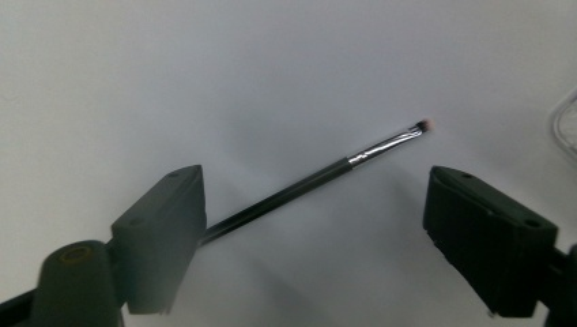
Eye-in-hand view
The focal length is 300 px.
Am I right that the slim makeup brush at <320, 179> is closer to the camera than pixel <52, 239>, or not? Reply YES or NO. YES.
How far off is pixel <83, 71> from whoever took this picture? 137 mm or so.
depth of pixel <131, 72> It's 134 mm away.
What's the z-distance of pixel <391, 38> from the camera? 119 mm, roughly.
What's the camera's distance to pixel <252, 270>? Looks like 133 mm.
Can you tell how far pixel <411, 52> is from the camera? Pixel <411, 52> sits about 119 mm away.
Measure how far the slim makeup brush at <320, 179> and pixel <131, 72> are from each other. Just about 98 mm.
